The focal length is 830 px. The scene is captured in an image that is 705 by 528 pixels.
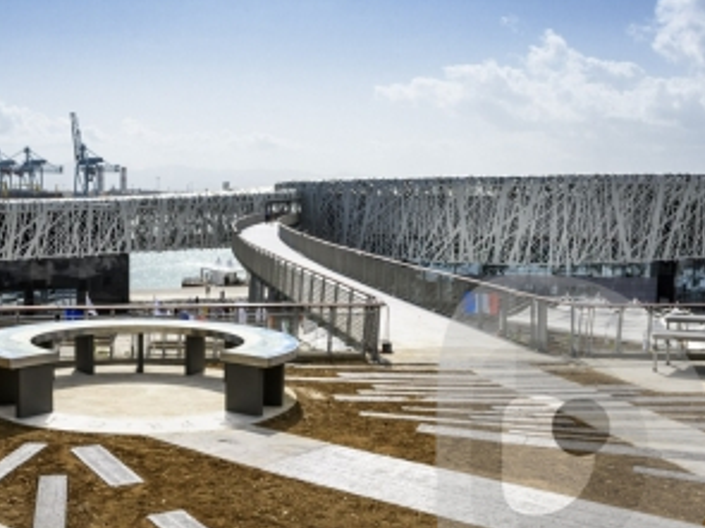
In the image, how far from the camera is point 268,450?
917cm

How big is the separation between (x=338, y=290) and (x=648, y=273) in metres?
63.3

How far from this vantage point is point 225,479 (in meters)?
8.02

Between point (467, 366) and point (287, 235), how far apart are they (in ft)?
90.3

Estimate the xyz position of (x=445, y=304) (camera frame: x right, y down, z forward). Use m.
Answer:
(2.27, 1.05, 21.46)

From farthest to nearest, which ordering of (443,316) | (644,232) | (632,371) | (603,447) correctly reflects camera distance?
(644,232), (443,316), (632,371), (603,447)

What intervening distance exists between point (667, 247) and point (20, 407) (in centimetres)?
7217

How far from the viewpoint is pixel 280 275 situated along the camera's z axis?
26.5m

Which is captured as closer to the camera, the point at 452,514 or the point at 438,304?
the point at 452,514

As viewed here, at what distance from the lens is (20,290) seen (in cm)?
6861

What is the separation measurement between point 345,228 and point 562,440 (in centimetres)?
7119

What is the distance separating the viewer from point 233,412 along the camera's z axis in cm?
1086

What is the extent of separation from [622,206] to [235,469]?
69.3 meters

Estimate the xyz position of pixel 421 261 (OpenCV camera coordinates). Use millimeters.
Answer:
(5988, -119, 76551)

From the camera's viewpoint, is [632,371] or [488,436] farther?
[632,371]

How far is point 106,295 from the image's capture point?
73.4 meters

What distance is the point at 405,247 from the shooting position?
2974 inches

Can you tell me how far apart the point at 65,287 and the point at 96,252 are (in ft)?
18.0

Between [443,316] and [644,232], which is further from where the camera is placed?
[644,232]

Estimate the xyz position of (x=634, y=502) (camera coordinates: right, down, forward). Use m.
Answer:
(2.50, 2.17, 7.87)

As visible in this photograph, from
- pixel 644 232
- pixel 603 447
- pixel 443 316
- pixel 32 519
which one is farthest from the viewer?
pixel 644 232

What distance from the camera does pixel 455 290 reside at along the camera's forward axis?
20.6 m

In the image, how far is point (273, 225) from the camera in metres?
56.3
